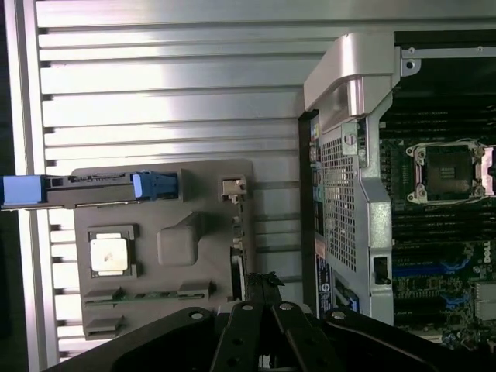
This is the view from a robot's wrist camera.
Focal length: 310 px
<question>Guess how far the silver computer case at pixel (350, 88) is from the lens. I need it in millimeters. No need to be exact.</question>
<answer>220 millimetres</answer>
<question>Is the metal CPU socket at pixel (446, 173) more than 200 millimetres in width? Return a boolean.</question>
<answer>false</answer>
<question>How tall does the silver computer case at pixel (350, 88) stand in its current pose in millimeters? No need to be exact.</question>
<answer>167 millimetres</answer>
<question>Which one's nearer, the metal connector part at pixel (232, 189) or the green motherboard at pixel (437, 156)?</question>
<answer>the metal connector part</answer>
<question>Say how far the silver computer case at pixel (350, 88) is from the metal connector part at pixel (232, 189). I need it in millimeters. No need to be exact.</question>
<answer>118 millimetres</answer>
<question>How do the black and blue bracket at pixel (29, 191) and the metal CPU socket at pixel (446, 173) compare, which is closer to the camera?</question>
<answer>the black and blue bracket</answer>
